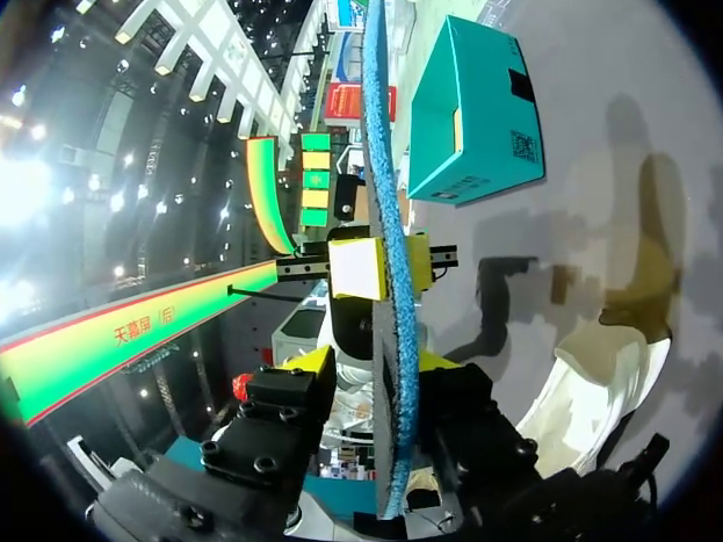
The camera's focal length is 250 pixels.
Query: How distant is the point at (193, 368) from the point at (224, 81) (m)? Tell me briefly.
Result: Estimated: 7.97 meters.
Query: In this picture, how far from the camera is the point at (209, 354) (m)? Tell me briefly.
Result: Its depth is about 6.13 meters.
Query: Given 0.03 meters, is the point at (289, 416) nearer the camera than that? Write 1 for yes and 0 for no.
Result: 0
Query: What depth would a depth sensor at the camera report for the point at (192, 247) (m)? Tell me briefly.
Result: Roughly 5.35 meters.
